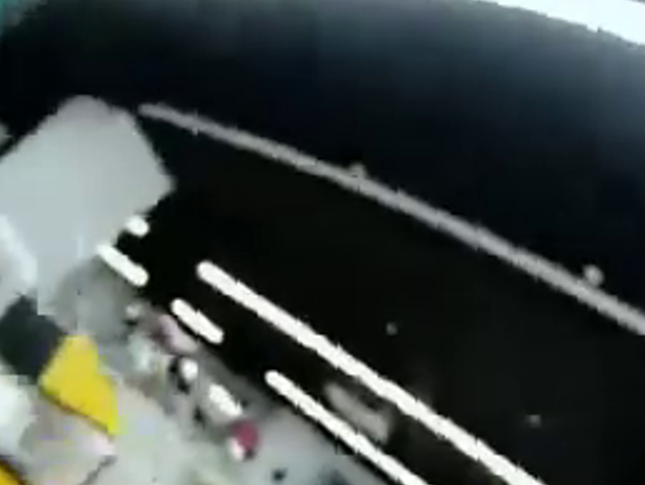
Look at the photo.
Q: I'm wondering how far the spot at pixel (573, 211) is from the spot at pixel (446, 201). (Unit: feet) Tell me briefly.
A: I'd say 2.8 feet.
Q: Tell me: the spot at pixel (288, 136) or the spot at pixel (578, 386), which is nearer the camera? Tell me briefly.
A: That would be the spot at pixel (578, 386).
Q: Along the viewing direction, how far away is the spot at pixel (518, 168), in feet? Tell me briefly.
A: Its depth is about 8.8 feet.
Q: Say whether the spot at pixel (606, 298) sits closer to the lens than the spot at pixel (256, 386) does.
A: yes
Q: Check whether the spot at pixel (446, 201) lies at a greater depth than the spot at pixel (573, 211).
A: yes
